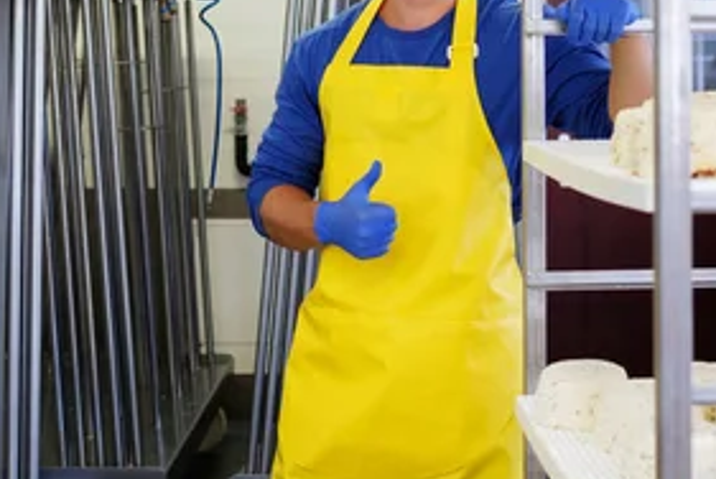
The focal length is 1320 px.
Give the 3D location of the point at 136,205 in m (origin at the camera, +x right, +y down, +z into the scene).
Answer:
(-0.66, -0.10, 3.95)

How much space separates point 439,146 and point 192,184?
2.74 meters

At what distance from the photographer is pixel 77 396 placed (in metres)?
3.53

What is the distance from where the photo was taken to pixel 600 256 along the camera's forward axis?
4.83 meters

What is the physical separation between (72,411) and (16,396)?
1.05 metres

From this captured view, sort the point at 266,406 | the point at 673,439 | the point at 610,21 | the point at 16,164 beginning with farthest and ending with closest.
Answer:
1. the point at 266,406
2. the point at 16,164
3. the point at 610,21
4. the point at 673,439

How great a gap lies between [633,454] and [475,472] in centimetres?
95

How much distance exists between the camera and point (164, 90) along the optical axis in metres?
4.23

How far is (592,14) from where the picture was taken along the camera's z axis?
1.51m

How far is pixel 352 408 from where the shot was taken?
6.73 ft

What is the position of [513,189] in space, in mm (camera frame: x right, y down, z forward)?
(262, -84, 2215)

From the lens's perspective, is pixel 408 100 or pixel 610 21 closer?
pixel 610 21

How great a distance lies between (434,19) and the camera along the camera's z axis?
218 cm

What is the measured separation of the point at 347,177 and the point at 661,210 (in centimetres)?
135

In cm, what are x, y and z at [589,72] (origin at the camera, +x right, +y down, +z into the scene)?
(36, -26, 205)

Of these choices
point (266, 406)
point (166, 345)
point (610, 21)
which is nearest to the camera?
point (610, 21)

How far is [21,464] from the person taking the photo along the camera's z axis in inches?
104

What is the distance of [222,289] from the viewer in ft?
15.8

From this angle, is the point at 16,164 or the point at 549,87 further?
the point at 16,164

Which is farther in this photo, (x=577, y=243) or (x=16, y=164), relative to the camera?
(x=577, y=243)

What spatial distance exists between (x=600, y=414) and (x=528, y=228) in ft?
0.98

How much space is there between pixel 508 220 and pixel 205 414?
200 cm

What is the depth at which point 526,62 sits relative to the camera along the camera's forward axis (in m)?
1.48
